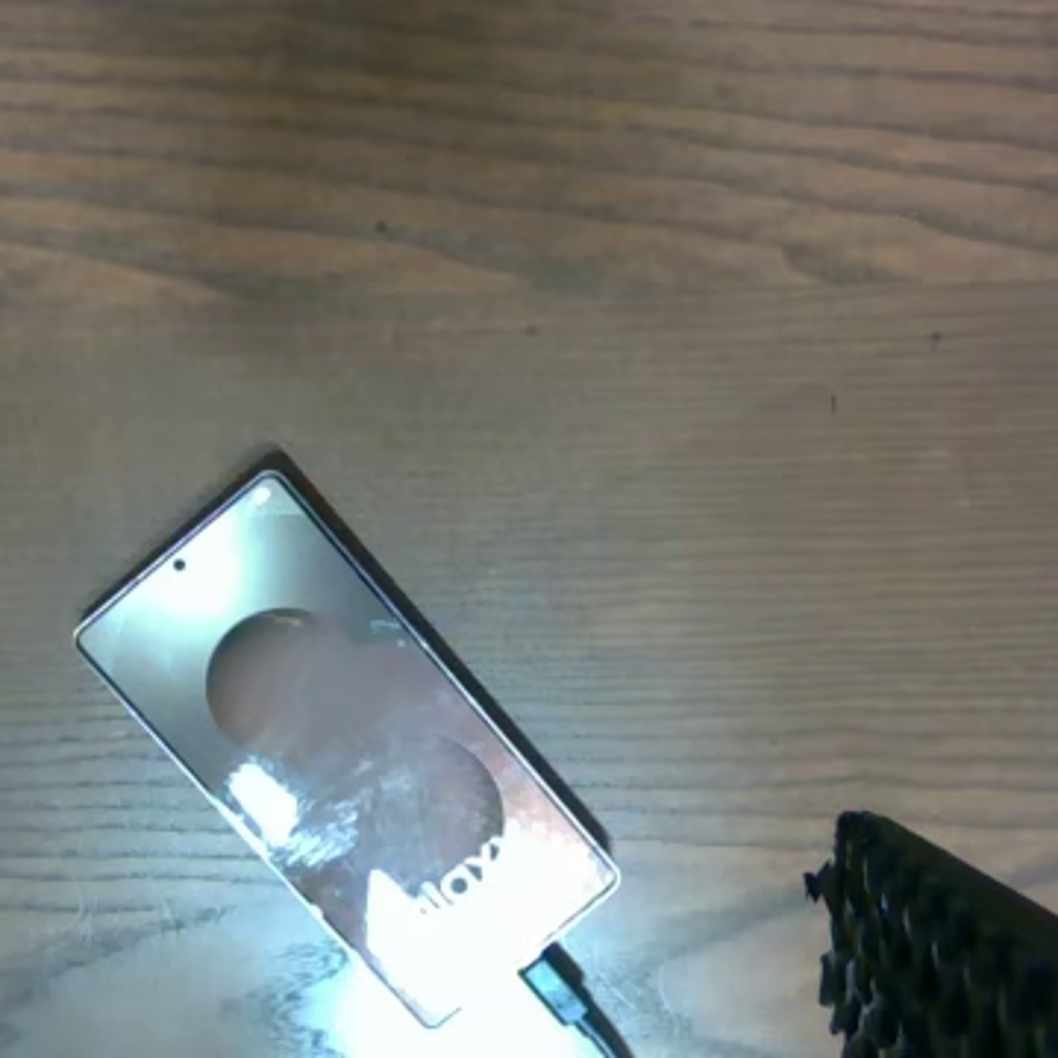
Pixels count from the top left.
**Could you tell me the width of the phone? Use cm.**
about 8.0 cm

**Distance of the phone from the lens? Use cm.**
about 27.4 cm

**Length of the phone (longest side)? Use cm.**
about 16.3 cm

